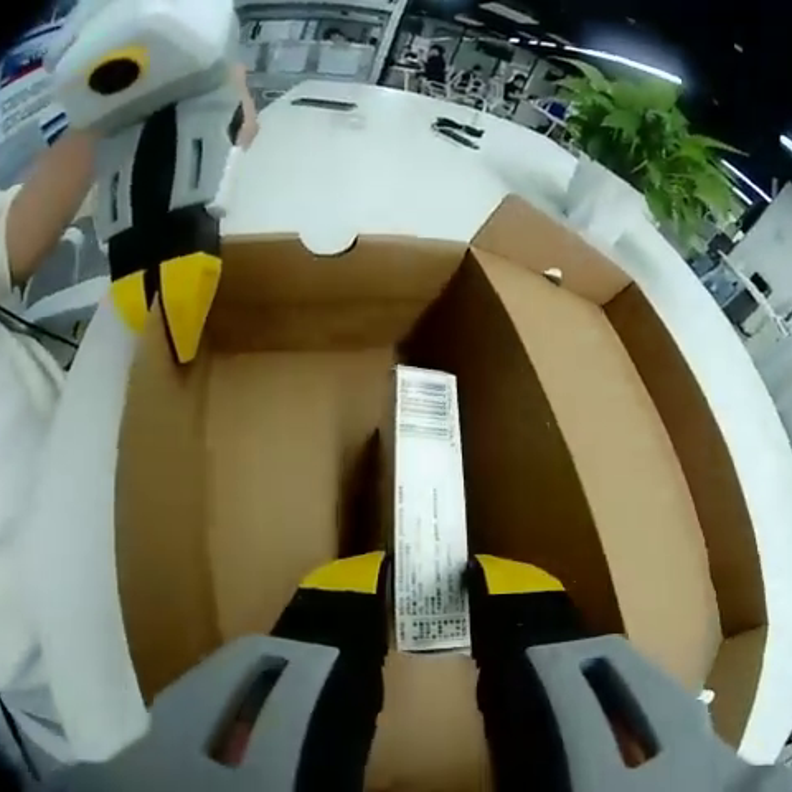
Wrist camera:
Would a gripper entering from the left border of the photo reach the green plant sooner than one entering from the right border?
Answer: no
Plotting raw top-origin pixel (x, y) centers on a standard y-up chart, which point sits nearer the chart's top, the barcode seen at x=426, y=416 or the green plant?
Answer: the barcode
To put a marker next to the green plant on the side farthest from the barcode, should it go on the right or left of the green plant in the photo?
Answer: right
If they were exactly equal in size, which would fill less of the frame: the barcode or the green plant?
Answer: the green plant
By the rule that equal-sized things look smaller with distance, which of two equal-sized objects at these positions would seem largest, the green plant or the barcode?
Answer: the barcode
